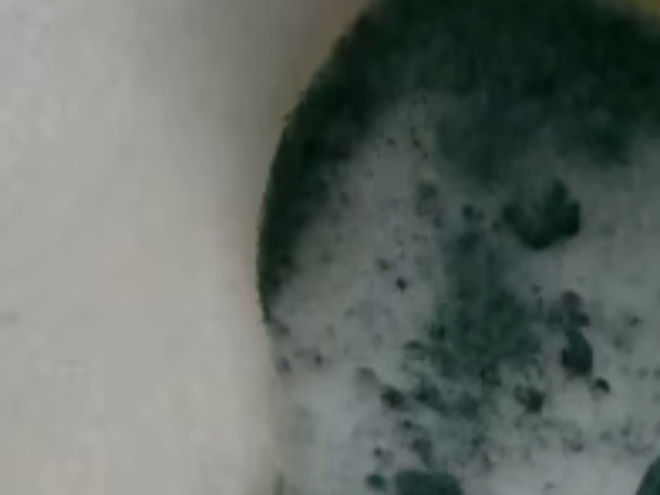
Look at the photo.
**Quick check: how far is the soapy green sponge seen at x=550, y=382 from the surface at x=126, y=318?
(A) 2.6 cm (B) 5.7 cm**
(B) 5.7 cm

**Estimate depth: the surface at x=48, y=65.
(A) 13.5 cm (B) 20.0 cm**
(A) 13.5 cm

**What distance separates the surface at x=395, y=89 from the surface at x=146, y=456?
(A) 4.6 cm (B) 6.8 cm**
(B) 6.8 cm

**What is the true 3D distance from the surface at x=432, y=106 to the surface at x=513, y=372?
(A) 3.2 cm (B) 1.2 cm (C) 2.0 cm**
(A) 3.2 cm

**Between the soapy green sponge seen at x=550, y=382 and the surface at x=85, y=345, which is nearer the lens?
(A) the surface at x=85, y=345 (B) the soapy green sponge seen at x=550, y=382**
(B) the soapy green sponge seen at x=550, y=382

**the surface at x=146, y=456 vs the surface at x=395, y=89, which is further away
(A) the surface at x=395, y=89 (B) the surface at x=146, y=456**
(B) the surface at x=146, y=456

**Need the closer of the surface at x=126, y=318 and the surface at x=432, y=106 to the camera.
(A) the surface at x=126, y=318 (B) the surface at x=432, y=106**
(B) the surface at x=432, y=106

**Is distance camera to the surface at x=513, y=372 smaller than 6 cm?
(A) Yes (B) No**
(B) No

